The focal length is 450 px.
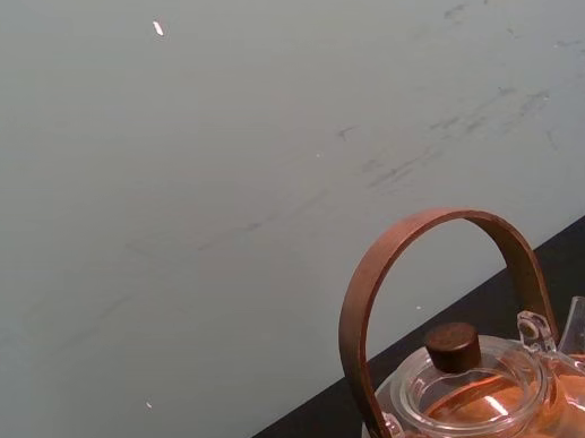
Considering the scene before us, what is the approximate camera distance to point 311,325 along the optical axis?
447 millimetres

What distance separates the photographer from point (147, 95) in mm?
370

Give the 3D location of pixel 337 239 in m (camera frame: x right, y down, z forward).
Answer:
(0.043, 0.020, 0.440)

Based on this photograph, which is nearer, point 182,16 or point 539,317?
point 539,317

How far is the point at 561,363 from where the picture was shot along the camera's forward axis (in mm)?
221

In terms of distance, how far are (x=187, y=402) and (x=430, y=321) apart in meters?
0.26

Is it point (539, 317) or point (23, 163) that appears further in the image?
point (23, 163)

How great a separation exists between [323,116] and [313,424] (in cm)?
28.9

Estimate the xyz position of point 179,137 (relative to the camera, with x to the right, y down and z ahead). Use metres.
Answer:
(-0.097, -0.070, 0.383)

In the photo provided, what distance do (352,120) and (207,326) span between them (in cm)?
23.7

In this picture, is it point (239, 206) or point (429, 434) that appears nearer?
point (429, 434)

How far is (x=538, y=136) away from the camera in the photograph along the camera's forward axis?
491 mm

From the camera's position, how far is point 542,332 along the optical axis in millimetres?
236

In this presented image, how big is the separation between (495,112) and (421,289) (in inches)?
7.77

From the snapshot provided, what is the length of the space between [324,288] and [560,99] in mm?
327

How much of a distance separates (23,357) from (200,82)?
0.927 ft

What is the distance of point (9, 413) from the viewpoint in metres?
0.38

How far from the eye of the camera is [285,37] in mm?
395

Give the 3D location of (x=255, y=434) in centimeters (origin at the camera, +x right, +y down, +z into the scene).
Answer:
(-3.8, 22.0, 44.9)

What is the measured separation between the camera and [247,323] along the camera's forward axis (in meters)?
0.43

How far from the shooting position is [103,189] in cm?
37.2
